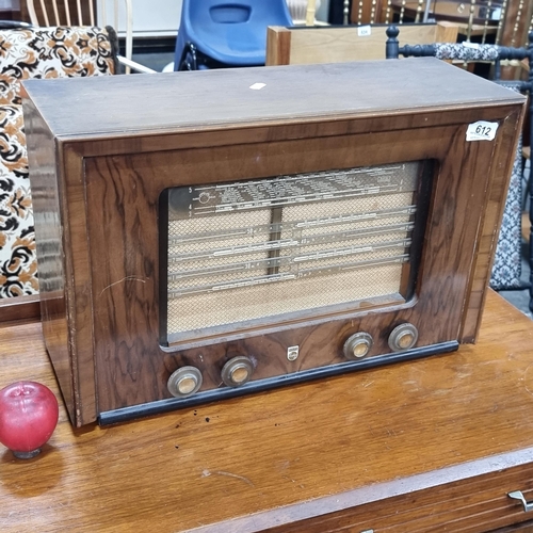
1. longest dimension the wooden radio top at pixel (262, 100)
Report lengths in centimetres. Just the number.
53
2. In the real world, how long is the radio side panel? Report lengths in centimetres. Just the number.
35
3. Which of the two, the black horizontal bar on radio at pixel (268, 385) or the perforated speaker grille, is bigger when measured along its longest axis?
black horizontal bar on radio
